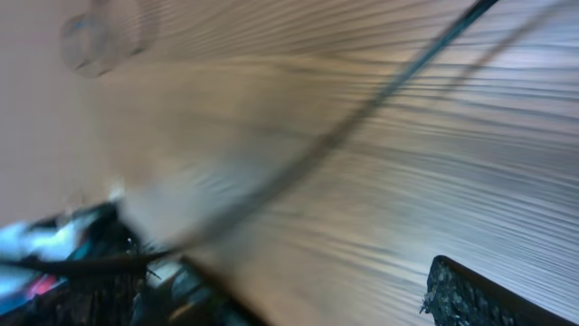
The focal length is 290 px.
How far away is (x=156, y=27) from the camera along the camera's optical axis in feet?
1.494

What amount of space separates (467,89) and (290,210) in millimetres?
212

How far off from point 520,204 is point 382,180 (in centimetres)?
9.3

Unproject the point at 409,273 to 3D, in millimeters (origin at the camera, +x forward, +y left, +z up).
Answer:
(248, -104, -95)

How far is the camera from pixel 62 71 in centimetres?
71.4

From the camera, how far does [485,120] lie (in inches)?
7.30

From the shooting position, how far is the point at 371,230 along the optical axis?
265 mm

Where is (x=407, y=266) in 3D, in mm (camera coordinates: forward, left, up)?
(248, -102, -89)

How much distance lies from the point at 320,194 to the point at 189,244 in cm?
36.7

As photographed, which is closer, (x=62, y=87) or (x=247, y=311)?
(x=247, y=311)

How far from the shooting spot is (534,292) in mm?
188

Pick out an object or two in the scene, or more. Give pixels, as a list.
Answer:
- cable strand (362, 109)

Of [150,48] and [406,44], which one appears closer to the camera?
[406,44]

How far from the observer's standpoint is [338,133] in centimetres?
26.5

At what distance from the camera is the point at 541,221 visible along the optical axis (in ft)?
0.582

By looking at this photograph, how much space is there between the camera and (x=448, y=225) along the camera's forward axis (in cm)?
21.6

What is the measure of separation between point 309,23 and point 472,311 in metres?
0.247
